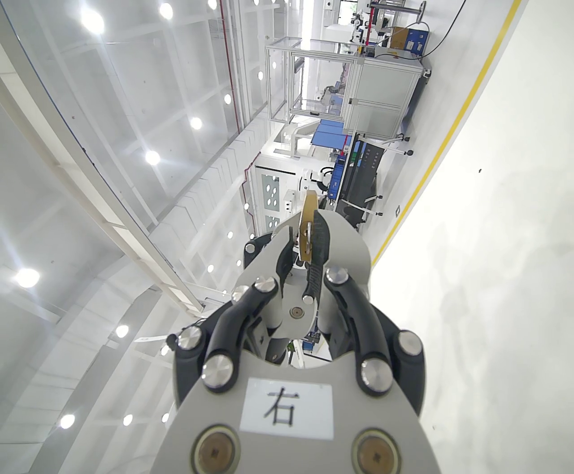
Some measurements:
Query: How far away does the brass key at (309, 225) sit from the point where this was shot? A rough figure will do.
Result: about 13 cm
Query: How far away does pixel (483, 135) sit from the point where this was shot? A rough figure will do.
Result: about 25 cm
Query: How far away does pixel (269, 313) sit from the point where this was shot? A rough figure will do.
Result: about 9 cm
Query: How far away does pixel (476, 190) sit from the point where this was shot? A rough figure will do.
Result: about 25 cm
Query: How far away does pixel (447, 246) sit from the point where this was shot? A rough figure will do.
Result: about 28 cm
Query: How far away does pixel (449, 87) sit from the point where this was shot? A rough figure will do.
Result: about 172 cm
